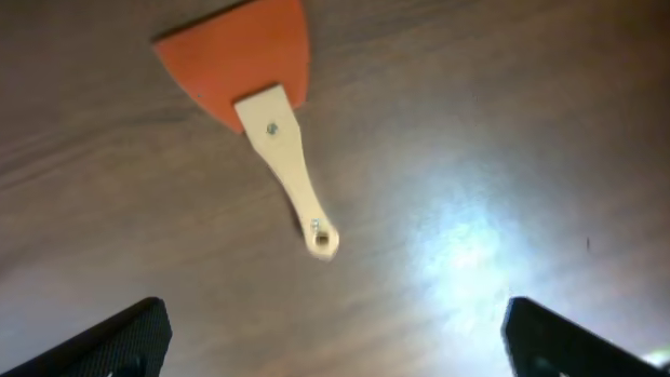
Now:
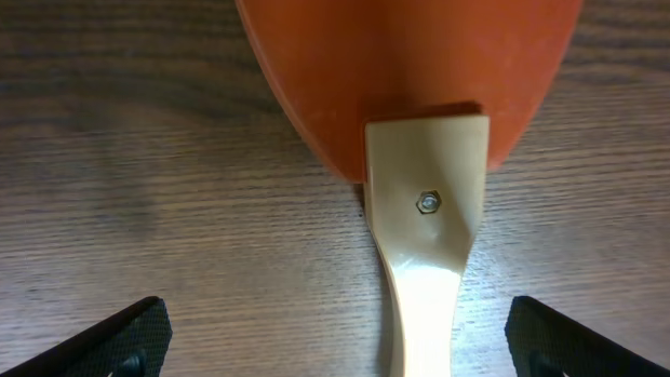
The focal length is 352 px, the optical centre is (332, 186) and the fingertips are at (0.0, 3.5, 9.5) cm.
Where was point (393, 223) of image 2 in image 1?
[264, 144]
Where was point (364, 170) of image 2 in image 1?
[241, 125]
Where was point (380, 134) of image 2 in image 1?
[238, 106]
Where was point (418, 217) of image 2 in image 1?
[270, 137]
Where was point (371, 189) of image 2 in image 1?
[248, 132]
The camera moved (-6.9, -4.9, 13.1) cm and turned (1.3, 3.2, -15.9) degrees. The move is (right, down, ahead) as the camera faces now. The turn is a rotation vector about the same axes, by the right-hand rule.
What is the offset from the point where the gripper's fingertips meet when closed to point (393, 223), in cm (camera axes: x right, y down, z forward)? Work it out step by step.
Same point in image 1: (264, 144)
Lens distortion: small
Without the rotation = (264, 144) rotated by (-1.3, -3.2, 15.9) degrees = (257, 132)
Parallax in x = 257 - 393 = -136 px
Pixels from centre = 257 - 332 = -75 px
Depth = (focal length × move right - pixels from centre × move ahead) / parallax = (352 × (-6.9) - (-75) × 13.1) / (-136) = (-2428.8 - (-982.5)) / (-136) = -1446.3 / (-136) = 10.6 cm
Right of the camera = (x - centre x) × depth / focal length = (393 - 332) × 10.6 / 352 = 1.8 cm
Down from the camera = (y - centre y) × depth / focal length = (223 - 186) × 10.6 / 352 = 1.1 cm
From the fingertips = (right, down, depth) - fingertips = (1.8, 1.1, 10.6) - (0.0, 3.5, 9.5) = (1.8, -2.4, 1.1) cm
Would closing now pinch that exact spot? no
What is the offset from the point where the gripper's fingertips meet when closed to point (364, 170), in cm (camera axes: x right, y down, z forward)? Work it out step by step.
Same point in image 1: (241, 125)
Lens distortion: small
Without the rotation = (241, 125) rotated by (-1.3, -3.2, 15.9) degrees = (240, 107)
Parallax in x = 240 - 364 = -124 px
Pixels from centre = 240 - 332 = -92 px
Depth = (focal length × move right - pixels from centre × move ahead) / parallax = (352 × (-6.9) - (-92) × 13.1) / (-124) = (-2428.8 - (-1205.2)) / (-124) = -1223.6 / (-124) = 9.9 cm
Right of the camera = (x - centre x) × depth / focal length = (364 - 332) × 9.9 / 352 = 0.9 cm
Down from the camera = (y - centre y) × depth / focal length = (170 - 186) × 9.9 / 352 = -0.5 cm
From the fingertips = (right, down, depth) - fingertips = (0.9, -0.5, 9.9) - (0.0, 3.5, 9.5) = (0.9, -4.0, 0.4) cm
Would closing now pinch that exact spot? no
